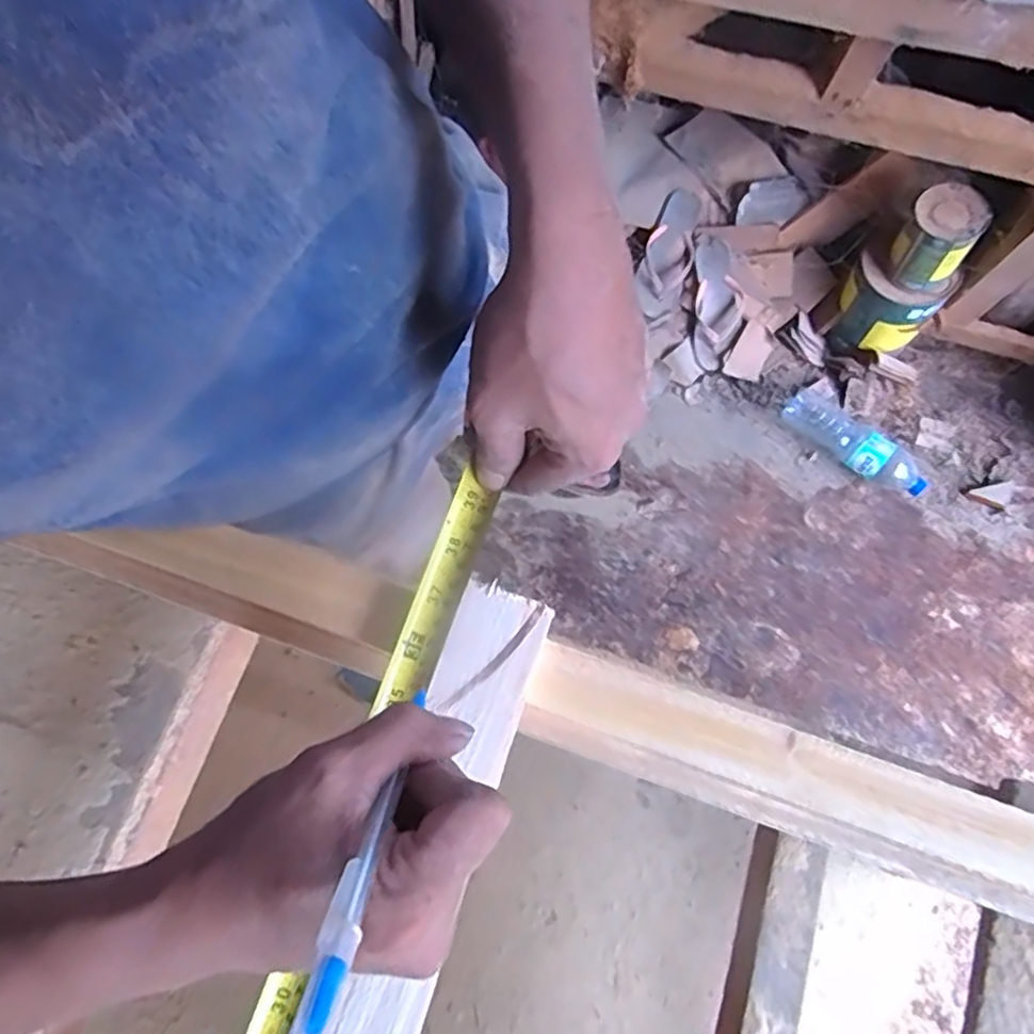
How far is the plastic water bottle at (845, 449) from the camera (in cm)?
129.7
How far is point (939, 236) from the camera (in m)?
1.08
